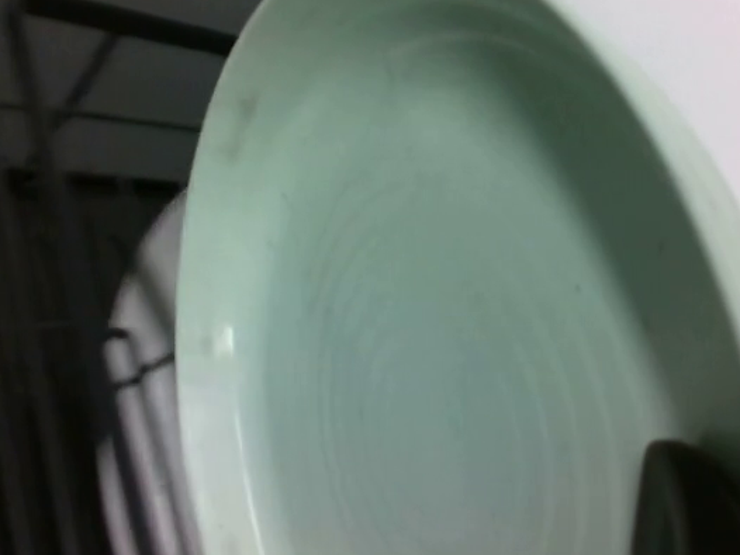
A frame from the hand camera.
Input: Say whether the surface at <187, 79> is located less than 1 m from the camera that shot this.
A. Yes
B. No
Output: A.
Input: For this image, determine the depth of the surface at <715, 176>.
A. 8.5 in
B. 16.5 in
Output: B.
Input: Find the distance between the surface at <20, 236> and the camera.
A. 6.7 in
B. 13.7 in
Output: B.
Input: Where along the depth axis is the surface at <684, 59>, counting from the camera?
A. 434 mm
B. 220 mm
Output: A.
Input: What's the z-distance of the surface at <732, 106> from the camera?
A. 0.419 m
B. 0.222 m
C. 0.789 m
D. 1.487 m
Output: A.
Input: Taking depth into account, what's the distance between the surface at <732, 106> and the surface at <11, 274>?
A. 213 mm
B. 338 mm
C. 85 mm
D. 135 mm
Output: B.
